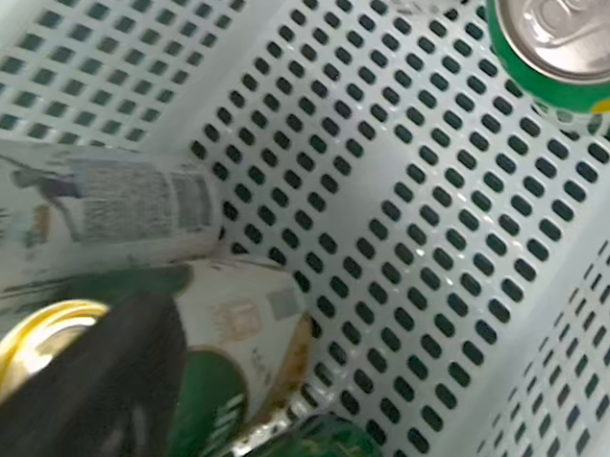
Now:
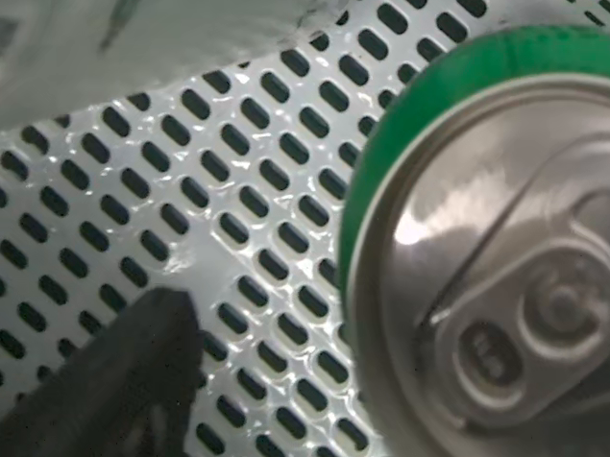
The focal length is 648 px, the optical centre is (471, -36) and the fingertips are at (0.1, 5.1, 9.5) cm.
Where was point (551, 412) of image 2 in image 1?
[581, 35]
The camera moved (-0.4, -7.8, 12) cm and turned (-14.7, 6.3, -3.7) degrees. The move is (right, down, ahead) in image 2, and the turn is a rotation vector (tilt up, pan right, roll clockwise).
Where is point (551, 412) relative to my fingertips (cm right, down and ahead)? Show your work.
In image 1: (581, 35)
Lens distortion: small
Without the rotation = (581, 35) rotated by (14.7, -6.3, 3.7) degrees = (509, -128)
Shift in y = -128 - 412 = -540 px
Pixels from centre = -128 - (-36) = -92 px
Depth = (focal length * move down - pixels from centre * move ahead) / shift = (648 * (-7.8) - (-92) * 12) / (-540) = (-5054.4 - (-1104)) / (-540) = -3950.4 / (-540) = 7.3 cm
Right of the camera ~ 0.9 cm
Down from the camera ~ 4.7 cm
From the fingertips = (right, down, depth) - fingertips = (0.9, 4.7, 7.3) - (0.1, 5.1, 9.5) = (0.8, -0.4, -2.2) cm
If I closed now, would that point be between the fingertips? maybe
